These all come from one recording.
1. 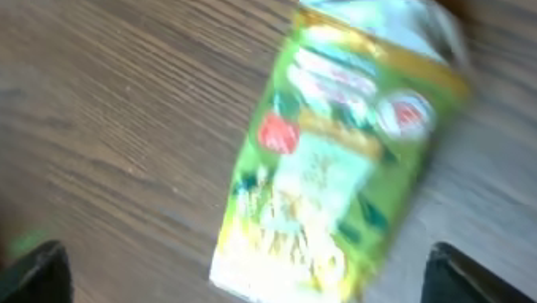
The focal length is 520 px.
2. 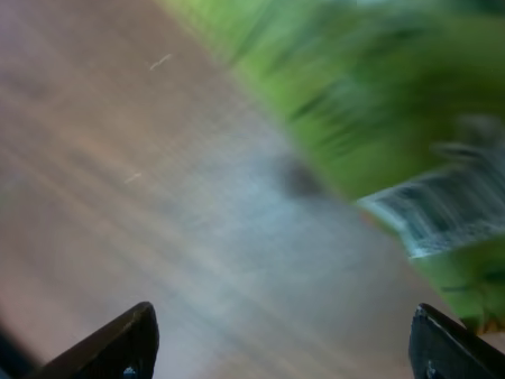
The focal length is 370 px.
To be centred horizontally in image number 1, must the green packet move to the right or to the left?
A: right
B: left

B

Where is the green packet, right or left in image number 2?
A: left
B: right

B

